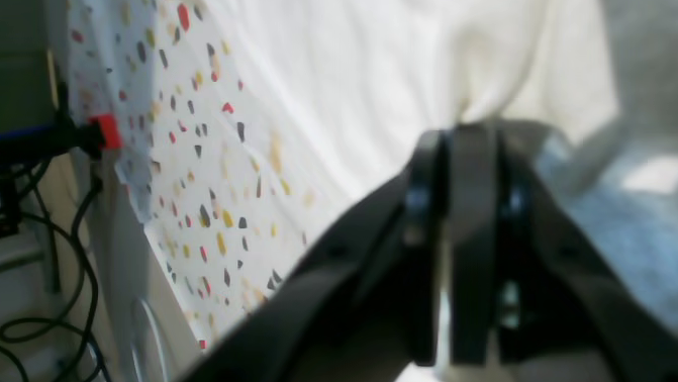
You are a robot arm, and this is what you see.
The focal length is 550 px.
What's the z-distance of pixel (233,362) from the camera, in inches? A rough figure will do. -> 3 inches
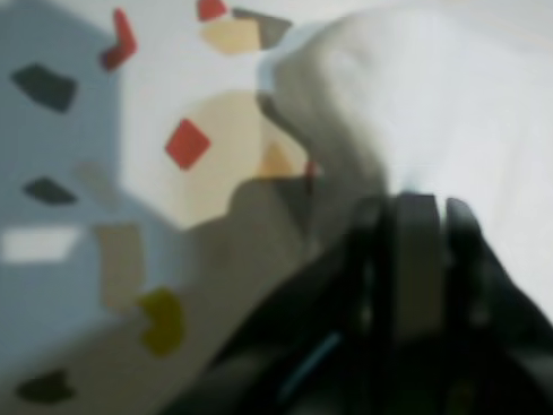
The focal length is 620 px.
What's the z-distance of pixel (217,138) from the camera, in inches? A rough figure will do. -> 5 inches
